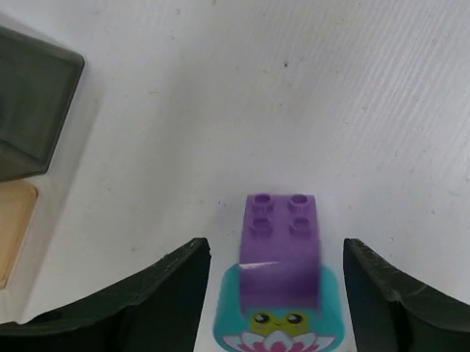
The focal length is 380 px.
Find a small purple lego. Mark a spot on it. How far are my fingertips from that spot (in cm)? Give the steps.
Where the fingertips would meet: at (273, 246), depth ≈ 14.9 cm
Small purple lego: at (280, 264), depth ≈ 14.5 cm
Ahead = object depth − fingertip depth = 14.5 − 14.9 = -0.4 cm
Right of the fingertips ≈ 0.3 cm
Down from the fingertips ≈ 0.7 cm
Total distance = √(ahead² + right² + down²) = √((-0.4)² + 0.3² + 0.7²) = 0.9 cm
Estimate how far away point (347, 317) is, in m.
0.21
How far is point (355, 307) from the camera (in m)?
0.13
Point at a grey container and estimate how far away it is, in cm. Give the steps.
Location: (28, 75)
Opposite edges: (30, 37), (30, 175)
Size in the image = 175 − 37 = 138 px
Physical size ≈ 7.2 cm
Depth = focal length × physical size ÷ size in the image = 380 × 7.2 ÷ 138 = 19.8 cm
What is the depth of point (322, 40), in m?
0.19
